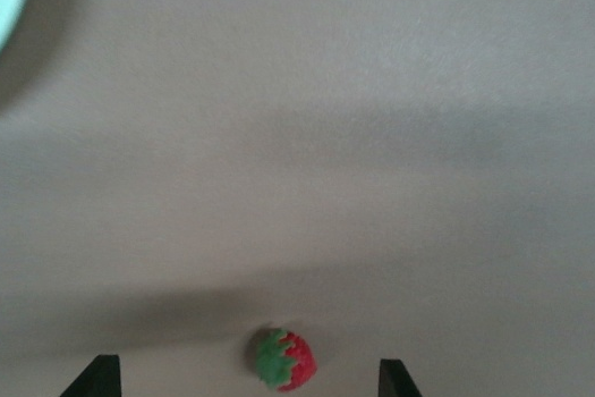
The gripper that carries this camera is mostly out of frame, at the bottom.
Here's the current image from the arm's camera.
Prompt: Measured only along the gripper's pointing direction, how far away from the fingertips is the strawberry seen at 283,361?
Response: 6.7 cm

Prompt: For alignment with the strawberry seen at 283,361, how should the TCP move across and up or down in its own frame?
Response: right 1.3 cm; down 2.0 cm

